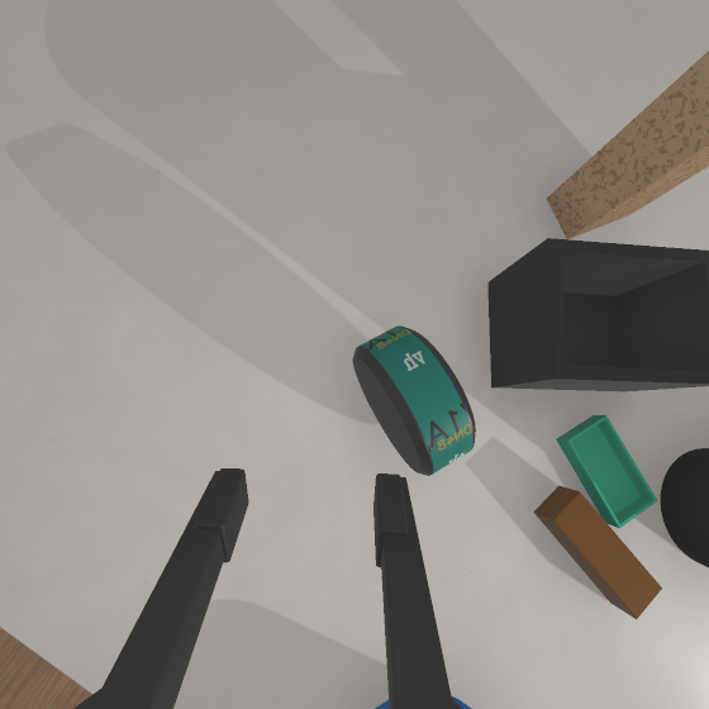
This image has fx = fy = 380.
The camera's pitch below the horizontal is 79 deg.
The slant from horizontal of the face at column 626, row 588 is 0 deg.
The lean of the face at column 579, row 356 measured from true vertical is 90 deg.
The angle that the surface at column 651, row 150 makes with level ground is 90 deg.
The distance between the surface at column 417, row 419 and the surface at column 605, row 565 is 18.0 cm.
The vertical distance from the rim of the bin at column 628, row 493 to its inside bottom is 1.1 cm.
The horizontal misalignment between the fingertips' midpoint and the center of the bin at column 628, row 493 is 21.1 cm.
